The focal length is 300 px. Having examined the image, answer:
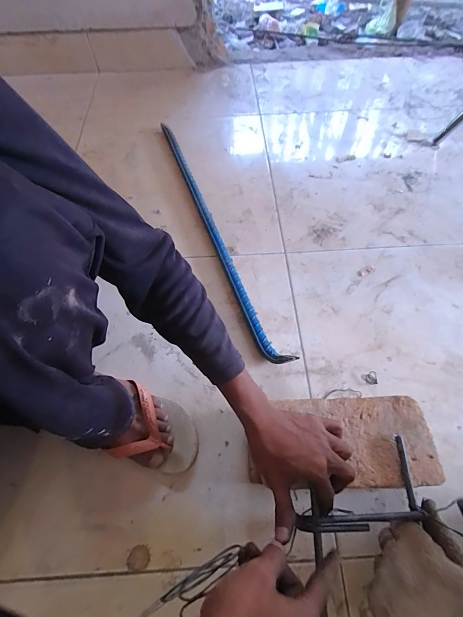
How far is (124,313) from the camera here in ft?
1.857

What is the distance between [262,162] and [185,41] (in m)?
0.461

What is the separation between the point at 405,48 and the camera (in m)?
0.964

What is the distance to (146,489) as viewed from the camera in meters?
0.433

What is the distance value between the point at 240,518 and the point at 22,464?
0.331 metres

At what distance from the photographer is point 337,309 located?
57.5 cm

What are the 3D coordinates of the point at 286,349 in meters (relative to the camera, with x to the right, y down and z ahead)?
(0.096, 0.072, 0.531)

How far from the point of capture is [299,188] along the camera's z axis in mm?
718

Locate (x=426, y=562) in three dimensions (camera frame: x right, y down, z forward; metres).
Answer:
(0.180, 0.235, 0.280)

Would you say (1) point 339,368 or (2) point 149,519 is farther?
(1) point 339,368

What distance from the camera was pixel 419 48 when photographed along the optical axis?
100.2 centimetres

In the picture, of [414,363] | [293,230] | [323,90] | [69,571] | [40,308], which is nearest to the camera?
[40,308]

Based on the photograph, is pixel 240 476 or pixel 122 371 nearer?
pixel 240 476

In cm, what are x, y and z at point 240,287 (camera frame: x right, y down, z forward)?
(1.6, -3.9, 56.8)

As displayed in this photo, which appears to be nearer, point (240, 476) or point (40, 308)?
point (40, 308)

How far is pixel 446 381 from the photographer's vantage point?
0.497 meters

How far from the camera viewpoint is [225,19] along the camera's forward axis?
1390 millimetres

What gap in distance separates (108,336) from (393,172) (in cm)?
73.5

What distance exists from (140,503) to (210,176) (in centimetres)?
67.5

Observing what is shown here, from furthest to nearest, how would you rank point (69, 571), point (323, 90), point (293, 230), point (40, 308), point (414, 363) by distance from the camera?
1. point (323, 90)
2. point (293, 230)
3. point (414, 363)
4. point (69, 571)
5. point (40, 308)

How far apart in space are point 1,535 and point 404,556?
49.6cm

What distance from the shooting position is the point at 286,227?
0.660 m

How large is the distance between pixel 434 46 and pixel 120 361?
4.409 feet
